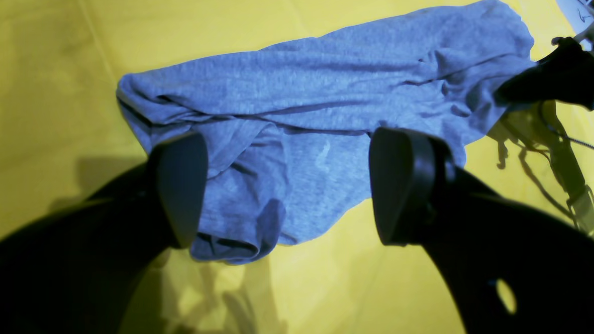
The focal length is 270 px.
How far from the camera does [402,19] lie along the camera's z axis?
0.36 meters

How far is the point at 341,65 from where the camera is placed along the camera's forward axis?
29.6 cm

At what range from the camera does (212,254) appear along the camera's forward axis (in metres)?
0.23

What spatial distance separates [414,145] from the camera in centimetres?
7.2

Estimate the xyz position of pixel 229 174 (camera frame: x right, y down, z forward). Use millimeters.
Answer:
(-61, 7, 246)

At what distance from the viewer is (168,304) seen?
21.3 cm

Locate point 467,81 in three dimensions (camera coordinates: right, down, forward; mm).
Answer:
(226, -114, 363)

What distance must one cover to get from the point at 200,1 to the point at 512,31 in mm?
433

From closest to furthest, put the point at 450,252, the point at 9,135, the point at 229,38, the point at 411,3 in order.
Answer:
the point at 450,252 → the point at 9,135 → the point at 229,38 → the point at 411,3

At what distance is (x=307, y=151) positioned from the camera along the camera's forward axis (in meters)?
0.28

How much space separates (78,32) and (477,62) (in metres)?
0.46

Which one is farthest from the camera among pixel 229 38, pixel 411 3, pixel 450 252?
pixel 411 3

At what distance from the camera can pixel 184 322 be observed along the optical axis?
21.3cm

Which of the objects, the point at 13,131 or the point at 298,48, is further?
the point at 298,48

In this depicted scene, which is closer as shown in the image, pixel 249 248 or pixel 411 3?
pixel 249 248

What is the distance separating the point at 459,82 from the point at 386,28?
0.12 meters

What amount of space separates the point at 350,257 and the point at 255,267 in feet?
0.31

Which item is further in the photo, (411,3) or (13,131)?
(411,3)

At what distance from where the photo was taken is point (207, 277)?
0.23 m

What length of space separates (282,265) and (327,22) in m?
0.29

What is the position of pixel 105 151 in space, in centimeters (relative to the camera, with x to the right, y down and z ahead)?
(-15.6, -1.3, 21.9)

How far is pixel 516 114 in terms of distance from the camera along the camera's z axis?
41.6 centimetres

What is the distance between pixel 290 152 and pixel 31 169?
207 millimetres
